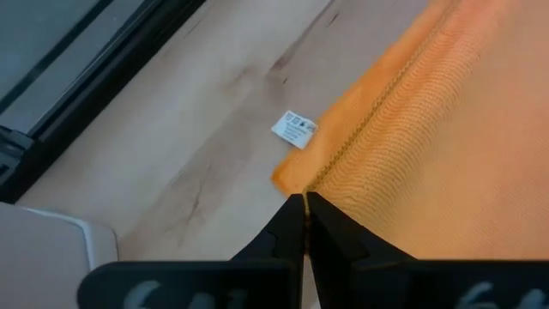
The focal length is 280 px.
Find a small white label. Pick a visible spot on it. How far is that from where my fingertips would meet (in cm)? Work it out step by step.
Where the fingertips would meet: pixel (302, 206), depth ≈ 11.0 cm
Small white label: pixel (294, 129), depth ≈ 20.2 cm
Forward = object depth - fingertip depth = 20.2 - 11.0 = 9.2 cm
Right of the fingertips ≈ 0.3 cm
Down from the fingertips ≈ -4.0 cm
Distance = sqrt(forward^2 + right^2 + down^2) = sqrt(9.2^2 + 0.3^2 + (-4.0)^2) = 10.0 cm
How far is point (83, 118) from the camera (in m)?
0.231
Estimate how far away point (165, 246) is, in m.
0.196
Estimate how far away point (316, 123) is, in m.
0.200
